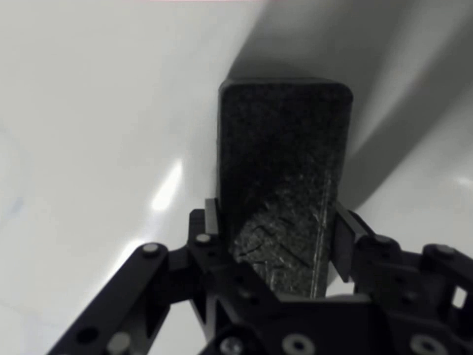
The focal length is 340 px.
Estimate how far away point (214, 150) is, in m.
0.173
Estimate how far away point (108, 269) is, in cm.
19.8
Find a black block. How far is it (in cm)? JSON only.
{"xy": [282, 163], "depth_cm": 13.8}
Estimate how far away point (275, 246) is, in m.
0.149
